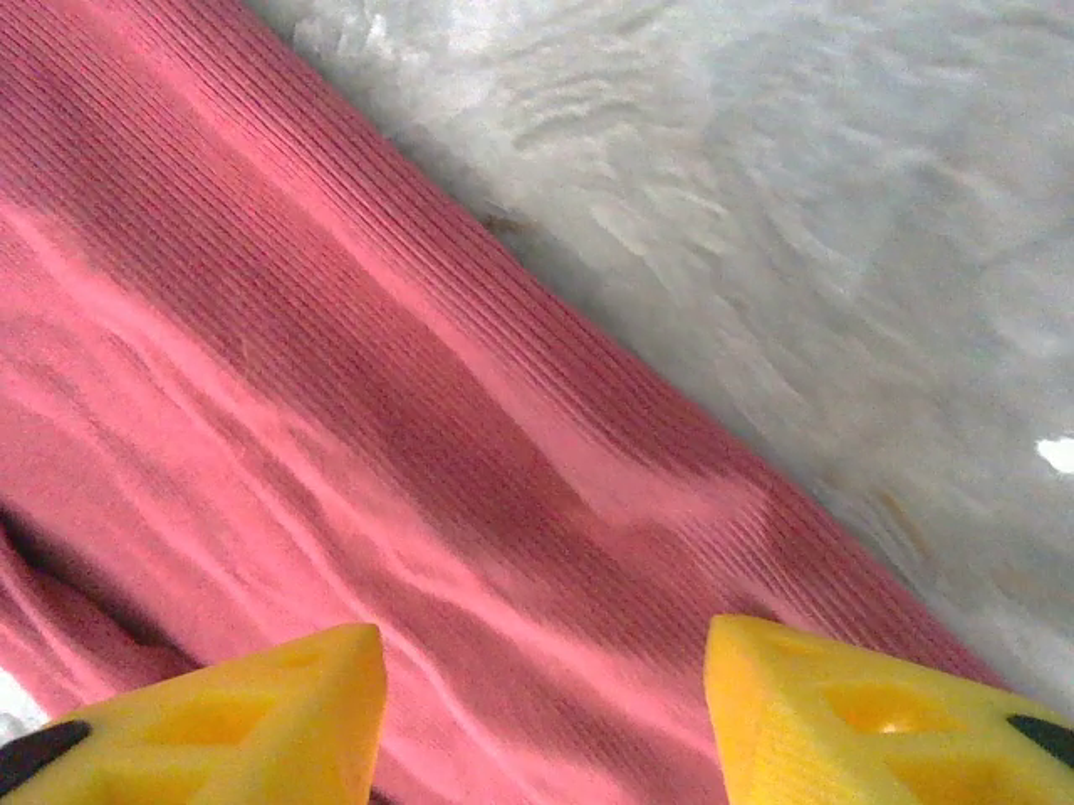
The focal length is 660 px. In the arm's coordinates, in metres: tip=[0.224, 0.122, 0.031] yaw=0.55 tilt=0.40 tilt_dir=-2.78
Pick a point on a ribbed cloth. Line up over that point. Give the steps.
Ribbed cloth: pixel (296, 406)
Going straight down, the gripper lands at: (563, 620)
Offset right in the image ≈ -0.042 m
Offset up in the image ≈ 0.031 m
Image right, in the arm's axes = (cos(yaw), sin(yaw)) = (cos(0.55), sin(0.55)) = (0.853, 0.523)
Image up, in the arm's axes = (-sin(yaw), cos(yaw)) = (-0.523, 0.853)
Move = offset right × image right + offset up × image up = -0.042 × (0.853, 0.523) + 0.031 × (-0.523, 0.853) = (-0.052, 0.004) m
Target = tip + move = (0.224, 0.122) + (-0.052, 0.004) = (0.172, 0.126) m
Distance to move = √((-0.052)² + 0.004²) = 0.052 m
Already lined up (within 0.02 m)? 0.052 ≥ 0.02, so no
